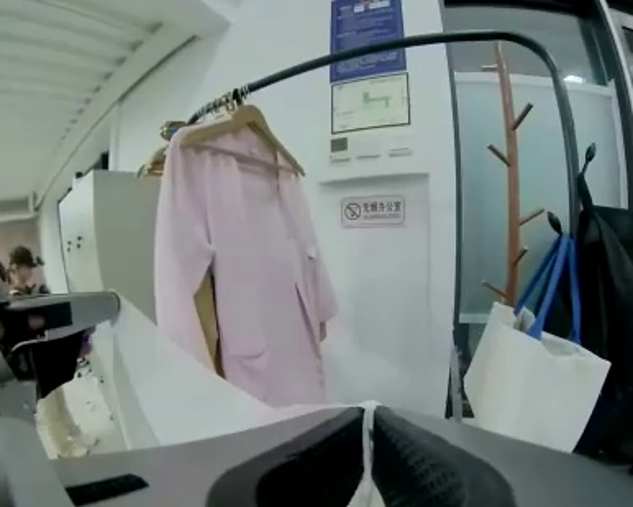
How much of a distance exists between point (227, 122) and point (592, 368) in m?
0.856

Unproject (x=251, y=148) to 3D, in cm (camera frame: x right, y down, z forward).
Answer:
(-17.3, -27.3, 64.3)

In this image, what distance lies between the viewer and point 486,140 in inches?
38.31

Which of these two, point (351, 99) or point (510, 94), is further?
point (351, 99)

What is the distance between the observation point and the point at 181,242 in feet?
1.492

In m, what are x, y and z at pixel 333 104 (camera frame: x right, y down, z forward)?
(0.048, -0.587, 0.920)

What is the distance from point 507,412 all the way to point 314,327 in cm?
60.7

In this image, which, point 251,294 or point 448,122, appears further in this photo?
point 448,122

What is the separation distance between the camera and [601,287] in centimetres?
23.6

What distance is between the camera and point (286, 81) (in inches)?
39.94

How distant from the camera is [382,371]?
964 millimetres

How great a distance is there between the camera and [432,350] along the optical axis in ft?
2.794

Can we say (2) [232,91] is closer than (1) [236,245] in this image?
No

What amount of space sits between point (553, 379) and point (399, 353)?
718 millimetres

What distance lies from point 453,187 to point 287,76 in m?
0.609

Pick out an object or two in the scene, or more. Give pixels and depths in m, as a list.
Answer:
- pink coat (241, 266): 0.559 m
- wooden coat stand (512, 176): 0.566 m

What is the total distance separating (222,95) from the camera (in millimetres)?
681

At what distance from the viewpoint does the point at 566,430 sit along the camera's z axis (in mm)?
203
